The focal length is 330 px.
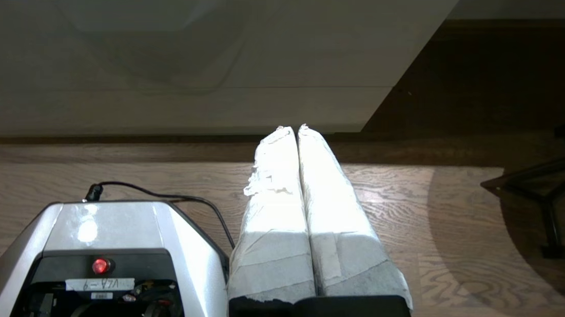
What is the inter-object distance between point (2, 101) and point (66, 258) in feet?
1.122

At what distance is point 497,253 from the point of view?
0.881 metres

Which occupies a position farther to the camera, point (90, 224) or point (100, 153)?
point (100, 153)

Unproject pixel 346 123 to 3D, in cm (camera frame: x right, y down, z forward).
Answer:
(14.9, -8.4, 78.3)

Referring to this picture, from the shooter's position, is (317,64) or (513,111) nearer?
(317,64)

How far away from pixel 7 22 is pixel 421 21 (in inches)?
20.18

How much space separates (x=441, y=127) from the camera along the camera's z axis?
3.143ft

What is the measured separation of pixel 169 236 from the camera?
2.009 feet

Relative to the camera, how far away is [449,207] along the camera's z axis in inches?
35.52

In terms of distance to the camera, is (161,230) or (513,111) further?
(513,111)

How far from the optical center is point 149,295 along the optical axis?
60.1cm

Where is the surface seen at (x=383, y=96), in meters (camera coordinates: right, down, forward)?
(0.190, -0.117, 0.631)

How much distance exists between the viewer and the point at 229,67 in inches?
20.34

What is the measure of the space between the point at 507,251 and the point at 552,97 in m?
0.483

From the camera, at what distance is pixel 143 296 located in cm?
60.0

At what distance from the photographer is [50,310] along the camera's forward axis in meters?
0.583

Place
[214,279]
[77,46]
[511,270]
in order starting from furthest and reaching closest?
[511,270]
[214,279]
[77,46]

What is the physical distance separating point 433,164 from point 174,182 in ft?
2.346

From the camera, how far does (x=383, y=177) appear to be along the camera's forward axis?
2.995 feet

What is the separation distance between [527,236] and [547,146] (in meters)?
0.269

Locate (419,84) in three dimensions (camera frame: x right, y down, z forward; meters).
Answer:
(0.403, -0.220, 0.992)

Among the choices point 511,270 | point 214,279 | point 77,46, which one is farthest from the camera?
point 511,270

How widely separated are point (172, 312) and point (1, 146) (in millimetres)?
759
